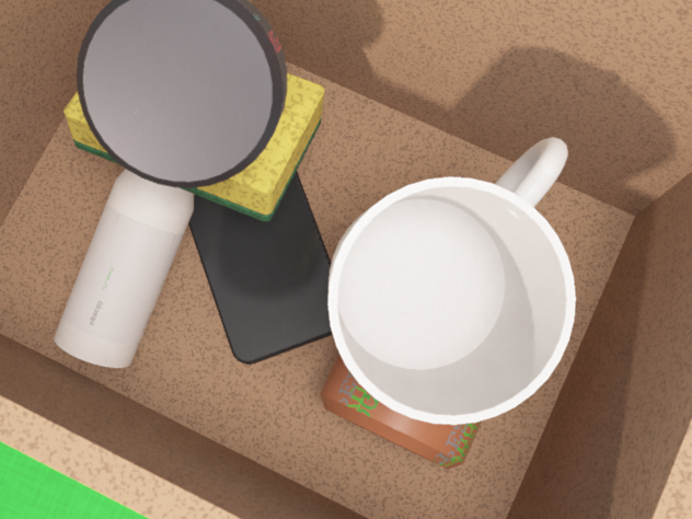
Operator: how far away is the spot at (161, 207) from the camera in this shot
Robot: 44.3 cm.
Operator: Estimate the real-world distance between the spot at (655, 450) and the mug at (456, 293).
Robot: 13.4 cm.
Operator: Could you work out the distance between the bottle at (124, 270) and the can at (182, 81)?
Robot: 14.8 cm.
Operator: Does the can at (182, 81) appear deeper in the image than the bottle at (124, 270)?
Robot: No.
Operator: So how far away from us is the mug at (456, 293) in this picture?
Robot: 40.0 cm.
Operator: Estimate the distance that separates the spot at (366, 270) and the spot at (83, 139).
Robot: 16.0 cm.
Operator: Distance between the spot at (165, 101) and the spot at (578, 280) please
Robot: 28.2 cm.
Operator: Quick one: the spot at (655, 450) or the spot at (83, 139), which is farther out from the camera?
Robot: The spot at (83, 139).
